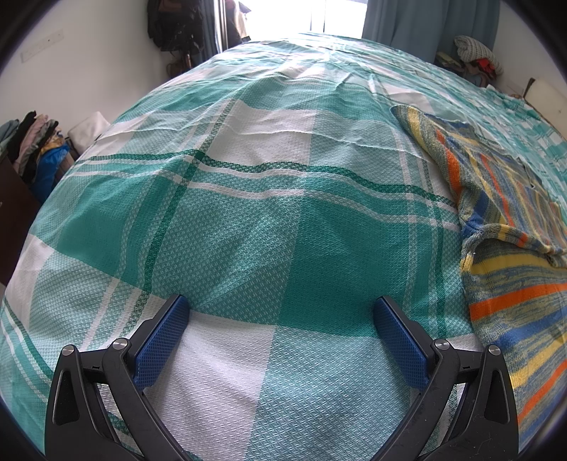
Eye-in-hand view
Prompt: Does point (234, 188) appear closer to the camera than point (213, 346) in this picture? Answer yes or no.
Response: no

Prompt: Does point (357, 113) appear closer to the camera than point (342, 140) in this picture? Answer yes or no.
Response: no

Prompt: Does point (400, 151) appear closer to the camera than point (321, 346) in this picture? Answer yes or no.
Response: no

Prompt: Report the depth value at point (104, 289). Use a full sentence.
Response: Relative to the camera, point (104, 289) sits at a depth of 8.4 cm.

